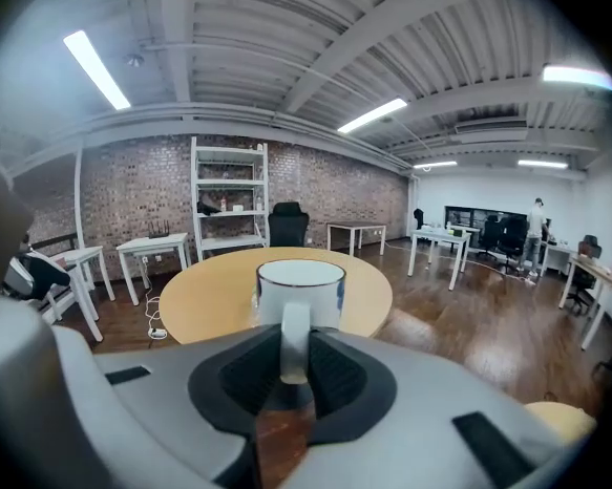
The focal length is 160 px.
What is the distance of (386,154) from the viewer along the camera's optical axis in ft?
12.098

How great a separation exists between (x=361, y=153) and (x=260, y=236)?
3.362m

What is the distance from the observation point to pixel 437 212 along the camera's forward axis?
4491mm

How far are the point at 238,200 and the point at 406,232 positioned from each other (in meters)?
6.130

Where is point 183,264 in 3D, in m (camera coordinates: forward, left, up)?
(1.566, 1.460, -0.244)

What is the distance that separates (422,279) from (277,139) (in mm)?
3499

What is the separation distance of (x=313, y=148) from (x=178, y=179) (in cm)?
266.0

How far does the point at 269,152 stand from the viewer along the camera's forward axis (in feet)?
8.695

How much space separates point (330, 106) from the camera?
2340 mm

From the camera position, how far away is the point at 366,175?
13.461 feet

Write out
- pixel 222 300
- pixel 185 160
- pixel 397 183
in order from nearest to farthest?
1. pixel 222 300
2. pixel 185 160
3. pixel 397 183

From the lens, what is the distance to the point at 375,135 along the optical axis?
11.003 ft

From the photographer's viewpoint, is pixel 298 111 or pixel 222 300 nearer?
pixel 222 300

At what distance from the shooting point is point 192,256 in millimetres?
2261

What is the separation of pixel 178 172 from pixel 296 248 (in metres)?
2.367

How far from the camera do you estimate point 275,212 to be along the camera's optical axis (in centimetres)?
188.8

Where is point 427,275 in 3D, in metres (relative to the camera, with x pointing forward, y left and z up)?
(2.372, -2.122, -0.528)

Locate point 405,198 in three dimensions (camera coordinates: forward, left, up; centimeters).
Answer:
(545.1, -383.3, 174.4)

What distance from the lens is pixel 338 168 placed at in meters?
3.531

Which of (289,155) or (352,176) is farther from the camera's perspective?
(352,176)

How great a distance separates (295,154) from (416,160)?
436.3cm

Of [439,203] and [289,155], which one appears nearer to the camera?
[289,155]

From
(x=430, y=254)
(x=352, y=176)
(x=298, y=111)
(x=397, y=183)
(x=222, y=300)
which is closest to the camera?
(x=222, y=300)
